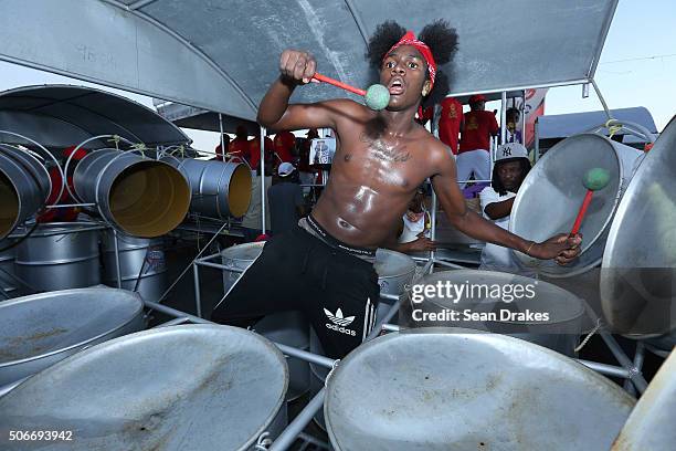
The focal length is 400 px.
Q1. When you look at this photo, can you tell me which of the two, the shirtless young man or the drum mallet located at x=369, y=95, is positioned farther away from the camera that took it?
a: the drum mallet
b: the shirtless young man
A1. b

